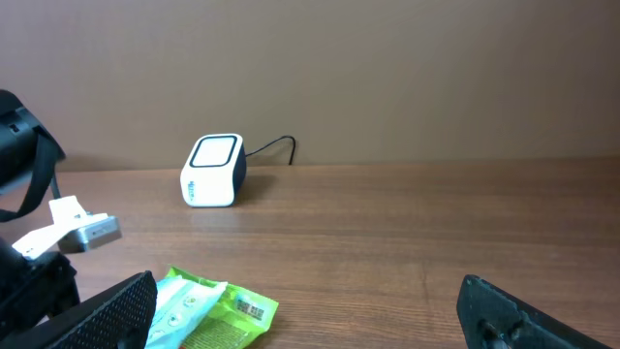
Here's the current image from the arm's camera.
Is it a move to the right to line the TCP up with the green translucent plastic packet at pixel [239, 316]?
A: Yes B: No
B
how far in front of the tool tip is the green translucent plastic packet at pixel [239, 316], along the approach
A: 13.4 cm B: 20.4 cm
A
How far up or down in the gripper frame must the TCP shift to be aligned with the green translucent plastic packet at pixel [239, 316]?
A: down 16.7 cm B: up 16.7 cm
A
